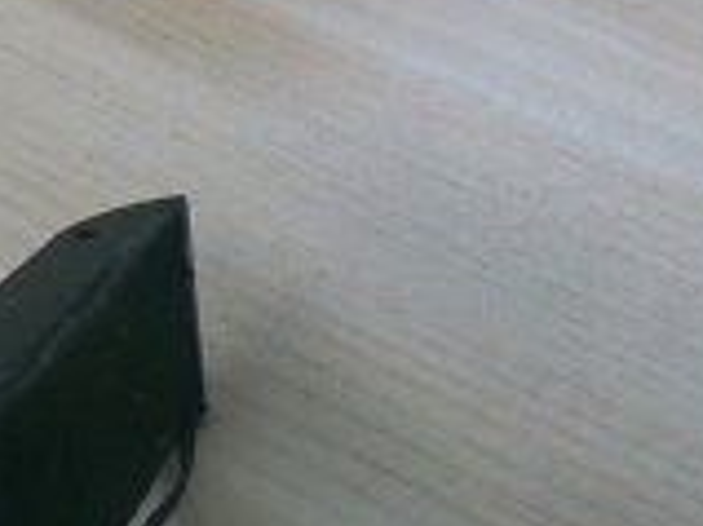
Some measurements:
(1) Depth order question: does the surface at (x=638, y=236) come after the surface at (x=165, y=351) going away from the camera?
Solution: yes
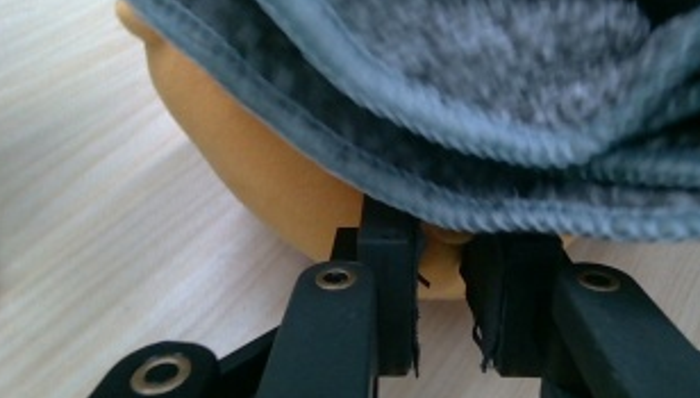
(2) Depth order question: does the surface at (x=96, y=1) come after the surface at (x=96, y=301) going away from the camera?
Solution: yes
